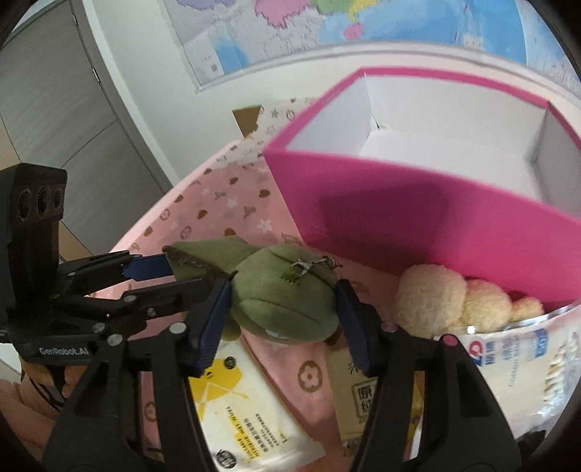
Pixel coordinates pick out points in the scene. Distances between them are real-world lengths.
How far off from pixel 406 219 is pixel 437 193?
0.028m

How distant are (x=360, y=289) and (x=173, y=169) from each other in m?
1.375

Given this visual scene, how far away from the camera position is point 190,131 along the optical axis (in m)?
0.778

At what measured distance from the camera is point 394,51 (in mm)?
219

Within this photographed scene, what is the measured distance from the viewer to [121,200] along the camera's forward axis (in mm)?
1071

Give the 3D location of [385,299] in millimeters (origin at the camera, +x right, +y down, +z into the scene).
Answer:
(79, 55, 151)

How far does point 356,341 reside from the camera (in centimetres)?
7.8

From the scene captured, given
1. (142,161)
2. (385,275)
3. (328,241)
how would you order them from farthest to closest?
1. (142,161)
2. (328,241)
3. (385,275)

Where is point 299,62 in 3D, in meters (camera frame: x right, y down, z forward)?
(0.034, -0.307, 0.333)

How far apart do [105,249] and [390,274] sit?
1.442 m

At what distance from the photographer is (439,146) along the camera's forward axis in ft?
0.766

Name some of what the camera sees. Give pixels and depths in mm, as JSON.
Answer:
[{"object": "cream plush toy", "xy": [436, 298], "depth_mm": 91}]

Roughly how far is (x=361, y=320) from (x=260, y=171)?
0.954ft

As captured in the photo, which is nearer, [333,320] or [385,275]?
[333,320]

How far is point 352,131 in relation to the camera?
25.1 centimetres

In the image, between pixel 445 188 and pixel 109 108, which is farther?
pixel 109 108

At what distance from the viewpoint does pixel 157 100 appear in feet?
2.507

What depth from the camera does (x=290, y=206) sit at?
178mm
